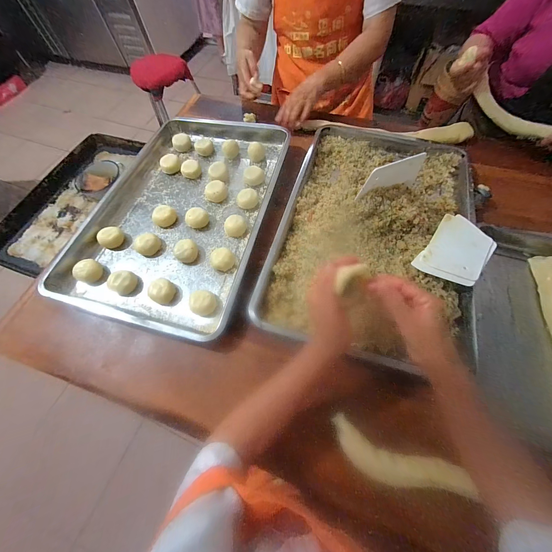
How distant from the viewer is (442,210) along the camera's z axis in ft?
1.825

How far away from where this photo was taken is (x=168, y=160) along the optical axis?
0.650 meters

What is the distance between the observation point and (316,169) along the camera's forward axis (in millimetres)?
636

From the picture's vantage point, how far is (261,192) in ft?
2.005

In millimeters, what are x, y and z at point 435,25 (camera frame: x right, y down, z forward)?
(992, -1558, 1461)

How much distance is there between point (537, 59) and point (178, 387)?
46.94 inches

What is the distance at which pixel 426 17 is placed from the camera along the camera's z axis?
1.466m

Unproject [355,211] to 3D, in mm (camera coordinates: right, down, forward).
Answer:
(162, -130, 476)

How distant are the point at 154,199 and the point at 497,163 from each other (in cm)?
104.5

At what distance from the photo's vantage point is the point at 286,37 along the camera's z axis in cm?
76.7

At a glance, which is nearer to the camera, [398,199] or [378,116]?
[398,199]

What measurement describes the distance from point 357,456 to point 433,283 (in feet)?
1.044

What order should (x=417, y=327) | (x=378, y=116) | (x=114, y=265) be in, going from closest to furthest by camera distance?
(x=417, y=327)
(x=114, y=265)
(x=378, y=116)

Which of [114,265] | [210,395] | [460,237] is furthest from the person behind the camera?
[114,265]

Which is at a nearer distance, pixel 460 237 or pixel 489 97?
pixel 460 237

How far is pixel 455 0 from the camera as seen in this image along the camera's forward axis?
135.3 centimetres

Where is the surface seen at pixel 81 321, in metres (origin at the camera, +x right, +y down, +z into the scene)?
(-0.410, 0.097, 0.494)

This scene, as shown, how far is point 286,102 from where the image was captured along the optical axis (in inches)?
26.92

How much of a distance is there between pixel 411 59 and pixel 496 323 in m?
2.006

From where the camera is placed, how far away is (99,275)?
1.685 ft

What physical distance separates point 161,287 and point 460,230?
60.6 centimetres

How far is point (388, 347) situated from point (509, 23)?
3.357 ft

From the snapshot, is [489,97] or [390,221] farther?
[489,97]
